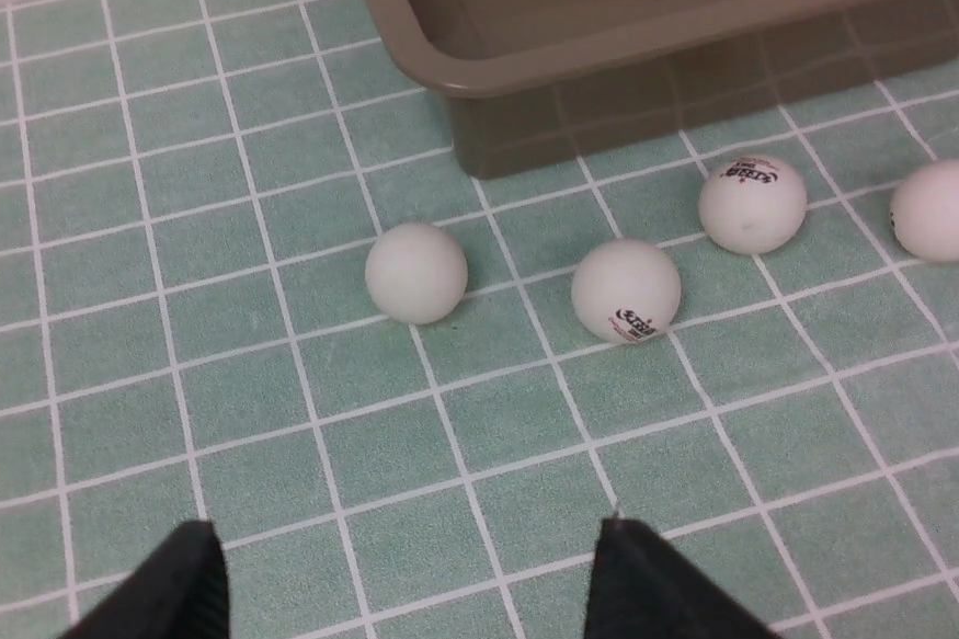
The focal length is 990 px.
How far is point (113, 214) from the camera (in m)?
0.437
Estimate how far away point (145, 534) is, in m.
0.357
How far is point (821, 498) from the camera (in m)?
0.353
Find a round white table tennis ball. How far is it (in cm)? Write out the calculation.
Pixel: (626, 288)
Endpoints: (571, 291), (681, 291)
Apparent span = 681 - 571 = 110 px
Actual span: about 4.0 cm
Depth = focal length * actual span / apparent span = 990 * 4.0 / 110 = 36.0 cm
